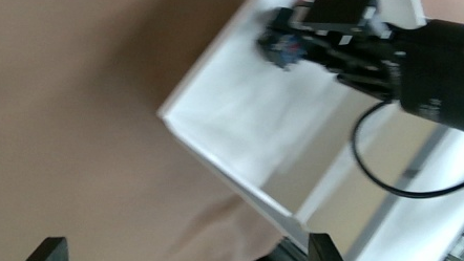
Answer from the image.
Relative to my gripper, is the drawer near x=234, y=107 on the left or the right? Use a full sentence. The side of the gripper that the drawer near x=234, y=107 is on is the right.
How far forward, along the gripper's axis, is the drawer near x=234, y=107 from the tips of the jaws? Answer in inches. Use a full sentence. The forward distance from the fingertips along the gripper's axis to the drawer near x=234, y=107 is 10.7 inches.
